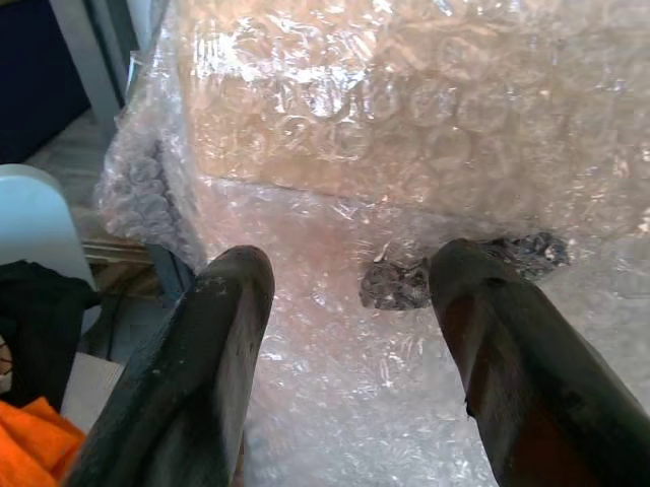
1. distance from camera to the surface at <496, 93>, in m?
0.087 metres
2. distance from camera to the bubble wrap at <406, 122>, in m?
0.094 metres
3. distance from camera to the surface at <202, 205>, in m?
0.127 metres
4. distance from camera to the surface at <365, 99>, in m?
0.092 metres
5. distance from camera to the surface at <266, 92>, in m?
0.097 metres
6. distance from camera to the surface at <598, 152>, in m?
0.091 metres
